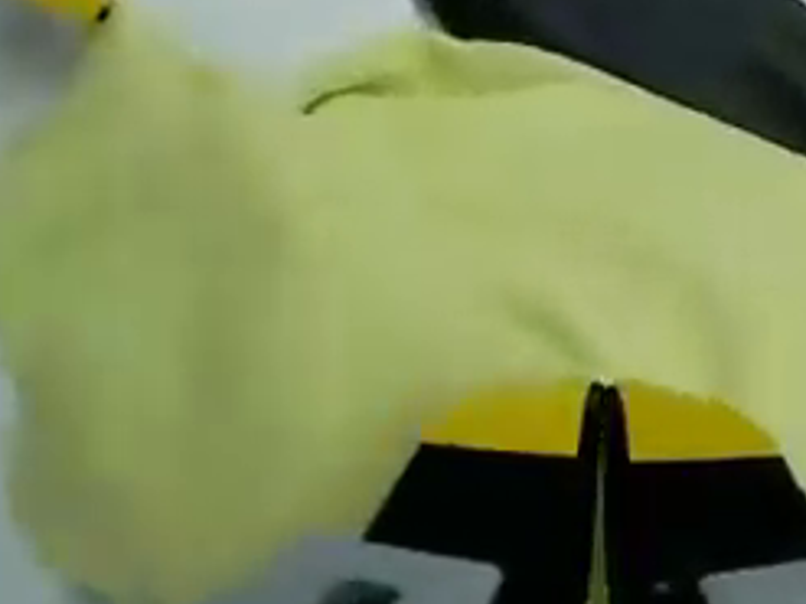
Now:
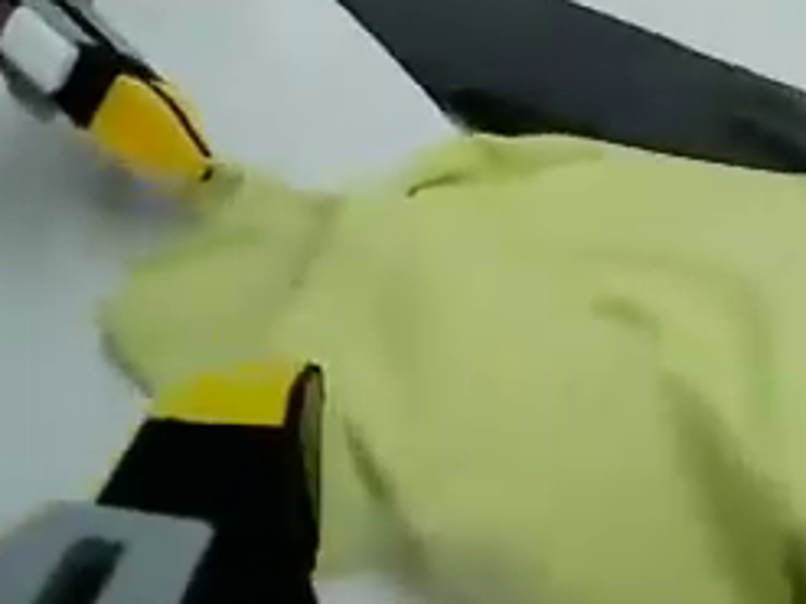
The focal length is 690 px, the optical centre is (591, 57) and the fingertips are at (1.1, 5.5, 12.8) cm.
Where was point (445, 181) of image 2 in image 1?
[368, 89]
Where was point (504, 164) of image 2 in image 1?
[450, 78]
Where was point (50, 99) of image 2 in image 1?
out of view
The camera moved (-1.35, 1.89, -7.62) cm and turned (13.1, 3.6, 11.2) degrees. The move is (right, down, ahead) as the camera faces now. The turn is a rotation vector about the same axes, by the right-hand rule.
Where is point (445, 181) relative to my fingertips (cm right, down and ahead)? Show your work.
Same point in image 1: (368, 89)
Lens distortion: small
Without the rotation = (368, 89) rotated by (-13.1, -3.6, -11.2) degrees = (335, 305)
Parallax in y = 305 − 181 = 124 px
Pixels from centre = 305 − 57 = 248 px
Depth = (focal length × move down − pixels from centre × move ahead) / parallax = (690 × 1.89 − 248 × (-7.62)) / 124 = (1304.1 − (-1889.76)) / 124 = 3193.86 / 124 = 25.8 cm
Right of the camera ≈ -5.6 cm
Down from the camera ≈ 4.8 cm
From the fingertips = (right, down, depth) − fingertips = (-5.6, 4.8, 25.8) − (1.1, 5.5, 12.8) = (-6.7, -0.7, 13.0) cm
Between the fingers? no
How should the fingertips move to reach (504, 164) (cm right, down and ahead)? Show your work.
Same point in image 1: (450, 78)
Lens distortion: small
Without the rotation = (450, 78) rotated by (-13.1, -3.6, -11.2) degrees = (421, 274)
Parallax in y = 274 − 164 = 110 px
Pixels from centre = 274 − 57 = 217 px
Depth = (focal length × move down − pixels from centre × move ahead) / parallax = (690 × 1.89 − 217 × (-7.62)) / 110 = (1304.1 − (-1653.54)) / 110 = 2957.64 / 110 = 26.9 cm
Right of the camera = (x − centre x) × depth / focal length = (504 − 591) × 26.9 / 690 = -3.4 cm
Down from the camera = (y − centre y) × depth / focal length = (164 − 57) × 26.9 / 690 = 4.2 cm
From the fingertips = (right, down, depth) − fingertips = (-3.4, 4.2, 26.9) − (1.1, 5.5, 12.8) = (-4.5, -1.3, 14.1) cm
Between the fingers? no
